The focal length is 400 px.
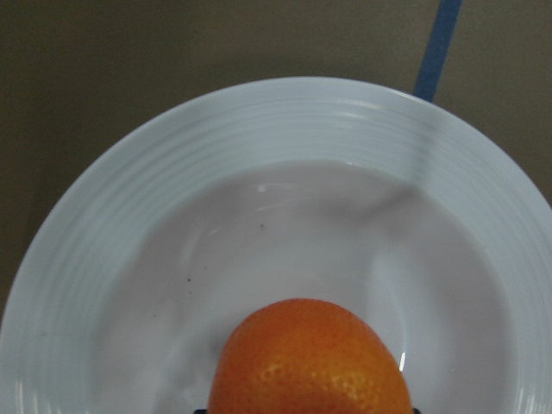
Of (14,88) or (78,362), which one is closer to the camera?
(78,362)

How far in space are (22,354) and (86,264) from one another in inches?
1.37

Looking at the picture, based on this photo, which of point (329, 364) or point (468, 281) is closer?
point (329, 364)

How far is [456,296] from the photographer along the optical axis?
16.1 cm

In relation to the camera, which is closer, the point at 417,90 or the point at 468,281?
the point at 468,281

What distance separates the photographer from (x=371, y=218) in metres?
0.160

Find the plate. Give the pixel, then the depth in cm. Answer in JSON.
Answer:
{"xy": [129, 259], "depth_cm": 14.3}

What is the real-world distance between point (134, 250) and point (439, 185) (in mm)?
114

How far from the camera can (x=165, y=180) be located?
0.139 m

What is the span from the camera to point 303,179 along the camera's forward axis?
0.498 ft

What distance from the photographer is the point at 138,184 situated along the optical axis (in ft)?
0.446

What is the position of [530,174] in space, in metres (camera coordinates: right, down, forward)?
(0.118, -0.016, 0.186)

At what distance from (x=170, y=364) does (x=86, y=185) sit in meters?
0.079

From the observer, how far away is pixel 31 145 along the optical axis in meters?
0.163

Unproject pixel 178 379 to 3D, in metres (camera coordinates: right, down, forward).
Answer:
(-0.039, 0.069, 0.162)

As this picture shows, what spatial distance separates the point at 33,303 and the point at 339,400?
10.1 centimetres

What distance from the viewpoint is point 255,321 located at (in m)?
0.130

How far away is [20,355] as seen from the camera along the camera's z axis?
13.1 centimetres

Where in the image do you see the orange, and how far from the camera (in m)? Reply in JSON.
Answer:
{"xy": [310, 362], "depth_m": 0.113}
